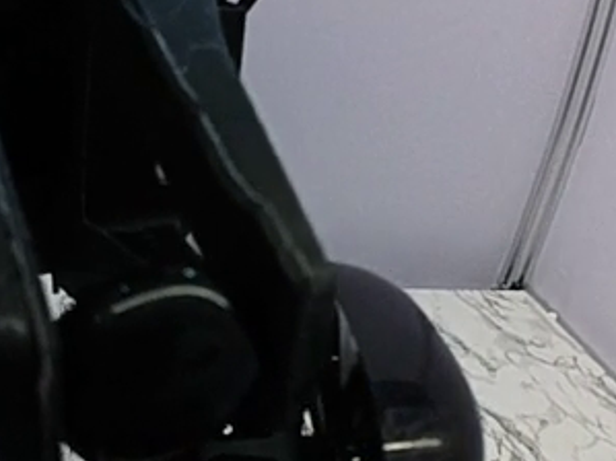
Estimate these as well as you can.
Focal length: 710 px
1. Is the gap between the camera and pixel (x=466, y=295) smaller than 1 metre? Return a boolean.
True
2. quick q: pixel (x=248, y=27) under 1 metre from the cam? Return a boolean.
True
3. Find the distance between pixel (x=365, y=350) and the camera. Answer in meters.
The camera is separated from pixel (x=365, y=350) by 0.084 metres.
